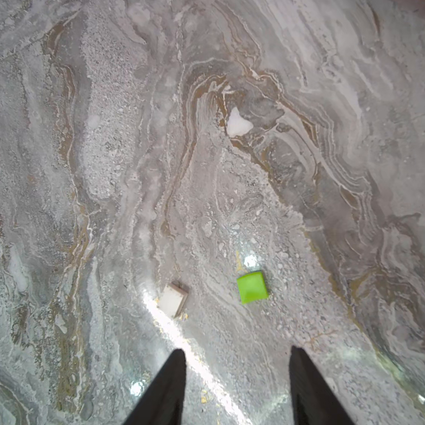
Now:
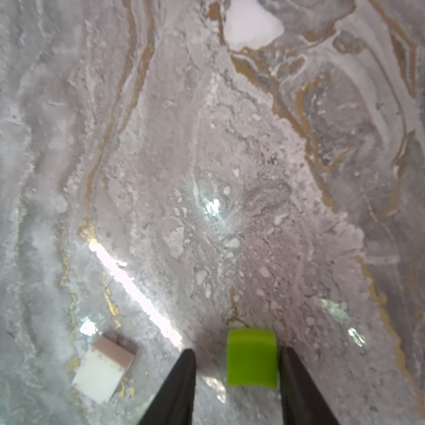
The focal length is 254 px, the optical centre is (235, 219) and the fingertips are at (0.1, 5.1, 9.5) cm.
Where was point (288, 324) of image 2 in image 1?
[268, 269]
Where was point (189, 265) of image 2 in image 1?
[215, 240]
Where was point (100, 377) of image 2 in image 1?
[170, 301]
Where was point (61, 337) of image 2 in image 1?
[150, 285]
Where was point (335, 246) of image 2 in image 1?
[289, 223]
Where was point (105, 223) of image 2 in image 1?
[174, 223]
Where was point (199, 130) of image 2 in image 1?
[217, 174]
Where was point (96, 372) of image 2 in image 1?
[168, 298]
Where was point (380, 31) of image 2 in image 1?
[297, 120]
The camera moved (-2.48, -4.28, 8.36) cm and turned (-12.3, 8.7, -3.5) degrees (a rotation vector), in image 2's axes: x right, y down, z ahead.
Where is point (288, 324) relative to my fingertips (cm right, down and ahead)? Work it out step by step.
Same point in image 1: (268, 269)
Lens distortion: small
Without the rotation = (268, 269) rotated by (12.3, -8.7, 3.5) degrees = (227, 214)
Shift in y = 214 - 324 = -110 px
Pixels from centre = 214 - 219 = -5 px
Depth = (focal length · move down - pixels from centre · move ahead) / shift = (254 · (-4.28) - (-5) · 8.36) / (-110) = (-1087.12 - (-41.8)) / (-110) = -1045.32 / (-110) = 9.5 cm
Right of the camera ≈ 2.0 cm
Down from the camera ≈ 3.7 cm
Offset = (right, down, depth) - fingertips = (2.0, 3.7, 9.5) - (0.1, 5.1, 9.5) = (1.9, -1.4, 0.0) cm
Between the fingers? maybe
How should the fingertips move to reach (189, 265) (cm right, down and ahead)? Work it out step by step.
Same point in image 1: (215, 240)
Lens distortion: small
Without the rotation = (215, 240) rotated by (12.3, -8.7, 3.5) degrees = (175, 182)
Shift in y = 182 - 265 = -83 px
Pixels from centre = 182 - 219 = -37 px
Depth = (focal length · move down - pixels from centre · move ahead) / shift = (254 · (-4.28) - (-37) · 8.36) / (-83) = (-1087.12 - (-309.32)) / (-83) = -777.8 / (-83) = 9.4 cm
Right of the camera = (x - centre x) · depth / focal length = (189 - 235) · 9.4 / 254 = -1.7 cm
Down from the camera = (y - centre y) · depth / focal length = (265 - 219) · 9.4 / 254 = 1.7 cm
Offset = (right, down, depth) - fingertips = (-1.7, 1.7, 9.4) - (0.1, 5.1, 9.5) = (-1.8, -3.4, -0.1) cm
Between the fingers? no
